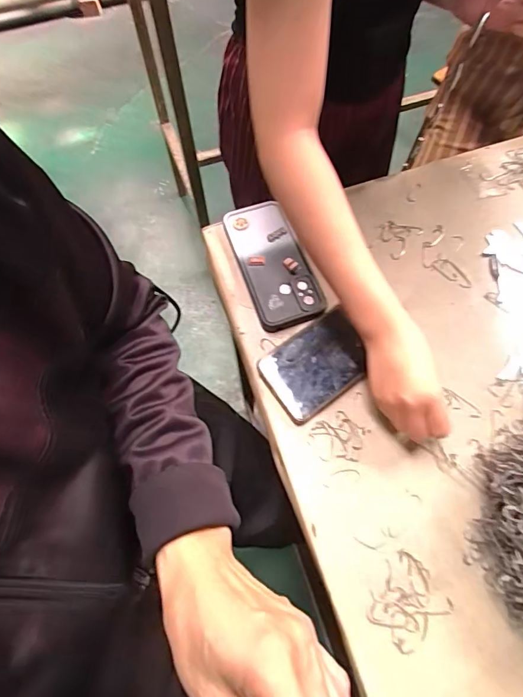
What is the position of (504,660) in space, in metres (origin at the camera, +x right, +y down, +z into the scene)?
(0.195, 0.237, 0.395)

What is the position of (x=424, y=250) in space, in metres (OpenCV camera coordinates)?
(0.210, -0.132, 0.533)

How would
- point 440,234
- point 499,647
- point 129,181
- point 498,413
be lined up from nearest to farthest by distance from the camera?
1. point 499,647
2. point 498,413
3. point 440,234
4. point 129,181

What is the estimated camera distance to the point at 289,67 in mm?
354

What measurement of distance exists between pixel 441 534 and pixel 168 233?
4.228 feet

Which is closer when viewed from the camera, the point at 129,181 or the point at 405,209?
the point at 405,209

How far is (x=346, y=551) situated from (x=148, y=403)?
0.227 meters

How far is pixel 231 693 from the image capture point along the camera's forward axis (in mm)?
245

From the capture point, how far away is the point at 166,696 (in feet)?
1.525

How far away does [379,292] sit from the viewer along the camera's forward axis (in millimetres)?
404

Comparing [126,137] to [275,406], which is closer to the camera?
[275,406]

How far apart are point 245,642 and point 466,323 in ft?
1.275

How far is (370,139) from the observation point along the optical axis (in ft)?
2.047

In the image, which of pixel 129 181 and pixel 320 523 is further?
pixel 129 181

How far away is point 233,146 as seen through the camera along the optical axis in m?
0.614

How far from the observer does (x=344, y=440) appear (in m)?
0.453

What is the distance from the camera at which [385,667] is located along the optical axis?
0.392 m

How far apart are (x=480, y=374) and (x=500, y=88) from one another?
2.047 feet

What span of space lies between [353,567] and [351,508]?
4.5cm

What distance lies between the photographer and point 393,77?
495 mm

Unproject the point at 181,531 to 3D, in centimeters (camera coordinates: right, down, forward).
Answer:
(-4.7, 10.3, 28.9)

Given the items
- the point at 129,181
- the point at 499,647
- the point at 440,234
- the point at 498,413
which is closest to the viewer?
the point at 499,647

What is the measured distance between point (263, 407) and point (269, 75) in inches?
12.89
